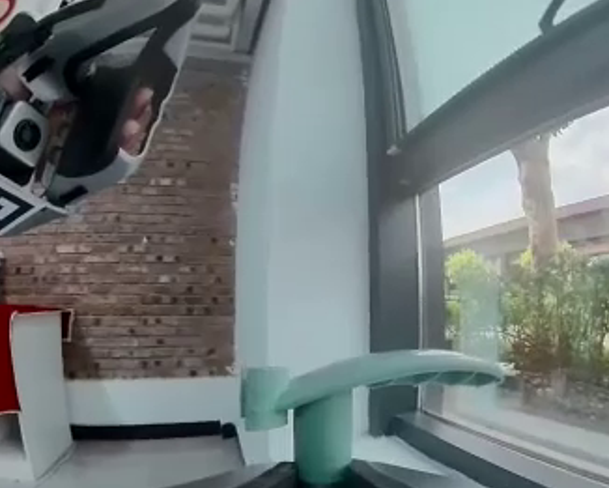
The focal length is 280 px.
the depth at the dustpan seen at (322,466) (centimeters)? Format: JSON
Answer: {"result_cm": 8.0}
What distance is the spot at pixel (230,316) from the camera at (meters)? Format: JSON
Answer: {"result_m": 1.605}
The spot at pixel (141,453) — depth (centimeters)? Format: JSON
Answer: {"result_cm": 105.3}
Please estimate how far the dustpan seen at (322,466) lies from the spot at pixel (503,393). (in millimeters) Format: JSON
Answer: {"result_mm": 535}
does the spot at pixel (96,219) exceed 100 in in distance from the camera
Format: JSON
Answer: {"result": false}
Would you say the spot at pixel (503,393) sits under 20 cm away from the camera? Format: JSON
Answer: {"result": false}
